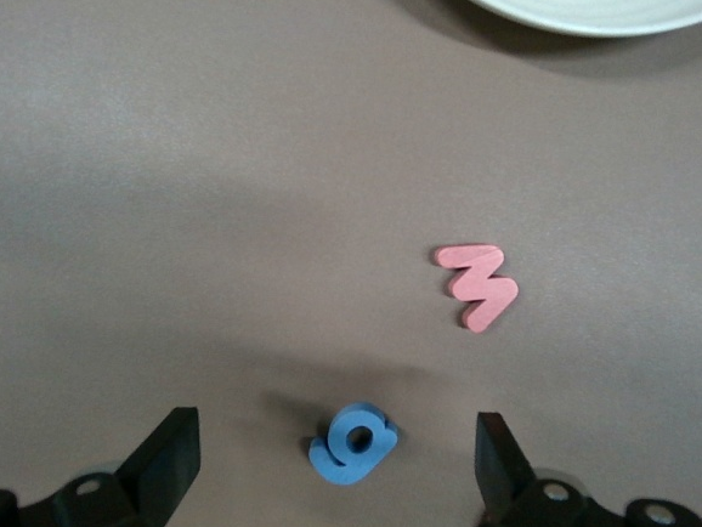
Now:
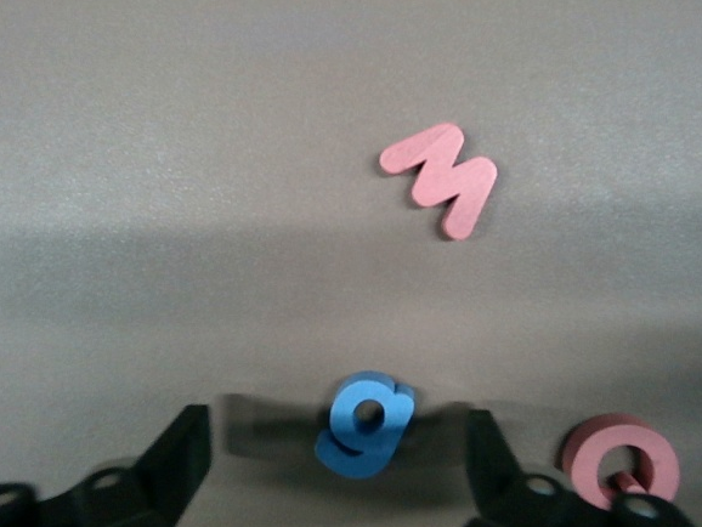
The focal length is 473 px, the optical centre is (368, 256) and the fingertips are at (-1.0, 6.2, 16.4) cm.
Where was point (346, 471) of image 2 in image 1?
[329, 476]
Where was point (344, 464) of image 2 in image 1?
[329, 470]
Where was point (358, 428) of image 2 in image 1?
[348, 445]
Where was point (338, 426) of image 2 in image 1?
[333, 439]
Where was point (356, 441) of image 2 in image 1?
[343, 455]
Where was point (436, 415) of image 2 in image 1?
[409, 454]
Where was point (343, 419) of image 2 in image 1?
[339, 435]
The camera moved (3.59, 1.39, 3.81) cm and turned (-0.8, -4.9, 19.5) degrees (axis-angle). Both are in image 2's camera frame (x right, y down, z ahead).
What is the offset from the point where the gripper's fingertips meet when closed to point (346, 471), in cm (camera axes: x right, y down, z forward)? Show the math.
Match in image 1: (329, 476)
Lens distortion: small
Without the rotation = (329, 476) rotated by (0.8, 4.9, -19.5) degrees = (443, 462)
Parallax in x = 443 − 346 = 97 px
Pixels from centre = 443 − 368 = 75 px
Depth = (focal length × move right − pixels from centre × move ahead) ÷ parallax = (473 × 3.59 − 75 × 3.81) ÷ 97 = (1698.07 − 285.75) ÷ 97 = 1412.32 ÷ 97 = 14.6 cm
Right of the camera = (x − centre x) × depth ÷ focal length = (346 − 368) × 14.6 ÷ 473 = -0.7 cm
Down from the camera = (y − centre y) × depth ÷ focal length = (471 − 256) × 14.6 ÷ 473 = 6.6 cm
From the fingertips = (right, down, depth) − fingertips = (-0.7, 6.6, 14.6) − (-1.0, 6.2, 16.4) = (0.3, 0.4, -1.8) cm
Would closing now pinch that exact spot? yes
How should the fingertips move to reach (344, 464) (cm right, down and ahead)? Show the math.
Match in image 1: (329, 470)
Lens distortion: small
Without the rotation = (329, 470) rotated by (0.8, 4.9, -19.5) degrees = (441, 457)
Parallax in x = 441 − 344 = 97 px
Pixels from centre = 441 − 368 = 73 px
Depth = (focal length × move right − pixels from centre × move ahead) ÷ parallax = (473 × 3.59 − 73 × 3.81) ÷ 97 = (1698.07 − 278.13) ÷ 97 = 1419.94 ÷ 97 = 14.6 cm
Right of the camera = (x − centre x) × depth ÷ focal length = (344 − 368) × 14.6 ÷ 473 = -0.7 cm
Down from the camera = (y − centre y) × depth ÷ focal length = (464 − 256) × 14.6 ÷ 473 = 6.4 cm
From the fingertips = (right, down, depth) − fingertips = (-0.7, 6.4, 14.6) − (-1.0, 6.2, 16.4) = (0.3, 0.2, -1.8) cm
Would closing now pinch that exact spot? yes
